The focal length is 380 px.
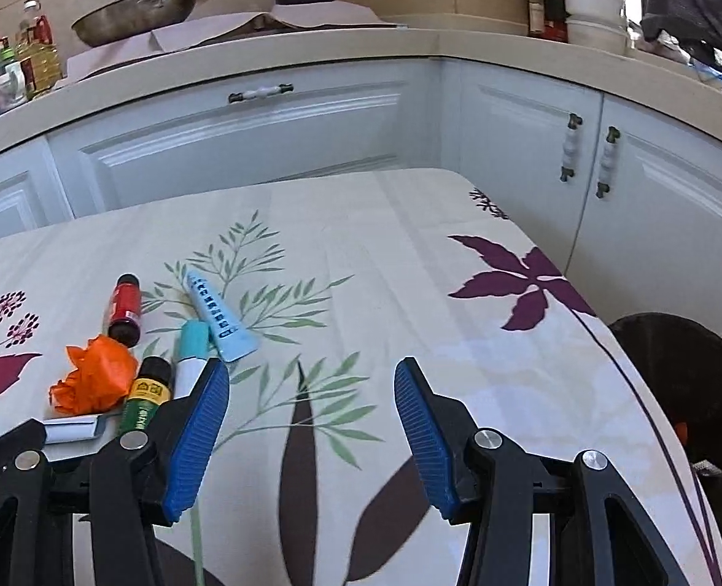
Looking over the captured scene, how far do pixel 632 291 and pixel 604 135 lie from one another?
25.3 centimetres

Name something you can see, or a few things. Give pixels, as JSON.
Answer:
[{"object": "black bin", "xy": [710, 423]}]

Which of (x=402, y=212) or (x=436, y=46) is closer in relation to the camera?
(x=402, y=212)

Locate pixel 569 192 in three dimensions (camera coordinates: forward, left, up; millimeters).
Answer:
(576, -370, 166)

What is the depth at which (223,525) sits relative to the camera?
138 mm

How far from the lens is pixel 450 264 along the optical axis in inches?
11.38

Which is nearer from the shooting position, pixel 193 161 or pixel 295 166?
pixel 193 161

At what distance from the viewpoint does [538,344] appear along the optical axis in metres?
0.220

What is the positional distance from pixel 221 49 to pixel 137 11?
0.894ft

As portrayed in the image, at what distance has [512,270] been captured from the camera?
11.04 inches

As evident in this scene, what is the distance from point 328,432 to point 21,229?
2.227ft

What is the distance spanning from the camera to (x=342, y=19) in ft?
2.123

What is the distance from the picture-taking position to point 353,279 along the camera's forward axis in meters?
0.277

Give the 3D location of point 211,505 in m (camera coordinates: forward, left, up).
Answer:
(0.145, 0.065, -0.100)

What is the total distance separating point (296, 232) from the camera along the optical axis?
332 mm

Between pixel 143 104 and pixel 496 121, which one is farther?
pixel 496 121

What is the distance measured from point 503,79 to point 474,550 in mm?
745

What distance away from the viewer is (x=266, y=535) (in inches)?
5.37
